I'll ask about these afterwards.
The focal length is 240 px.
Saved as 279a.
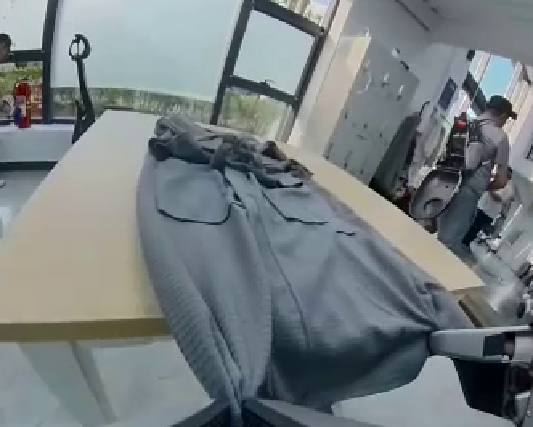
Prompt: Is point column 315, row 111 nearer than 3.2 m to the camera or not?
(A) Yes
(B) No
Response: (A)

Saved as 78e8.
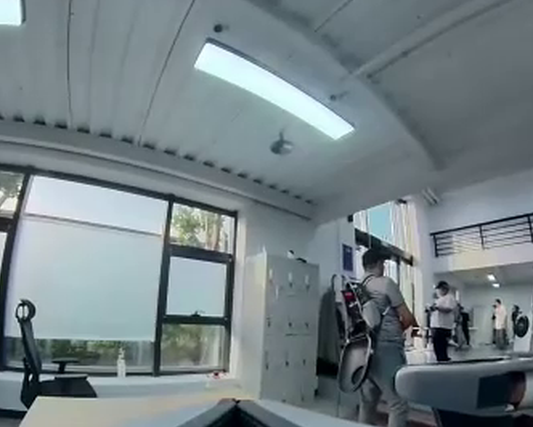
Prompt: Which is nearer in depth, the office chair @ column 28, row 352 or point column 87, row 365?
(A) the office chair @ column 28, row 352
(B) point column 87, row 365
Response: (A)

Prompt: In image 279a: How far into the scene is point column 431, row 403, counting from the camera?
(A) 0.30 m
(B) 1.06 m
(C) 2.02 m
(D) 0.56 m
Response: (B)

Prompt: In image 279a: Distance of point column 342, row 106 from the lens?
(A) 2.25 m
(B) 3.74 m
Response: (A)

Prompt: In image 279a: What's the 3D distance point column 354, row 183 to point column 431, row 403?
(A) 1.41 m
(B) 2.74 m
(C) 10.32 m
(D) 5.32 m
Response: (A)

